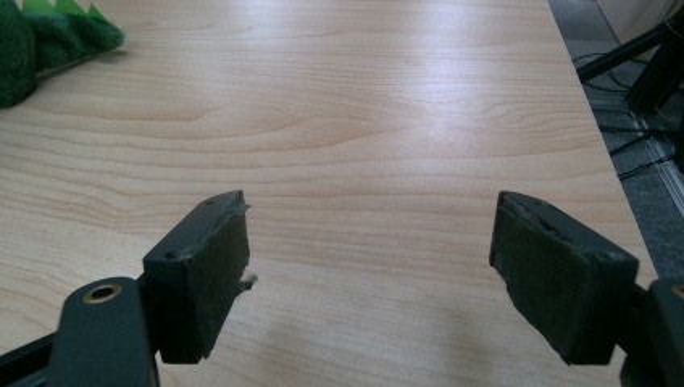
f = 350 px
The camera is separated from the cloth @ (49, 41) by 0.217 m.
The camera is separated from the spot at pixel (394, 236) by 0.138 m.
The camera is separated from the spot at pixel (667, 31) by 1.036 m.
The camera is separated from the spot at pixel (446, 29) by 0.245 m.
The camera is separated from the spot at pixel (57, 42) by 0.220 m.
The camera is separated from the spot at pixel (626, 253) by 0.064 m.
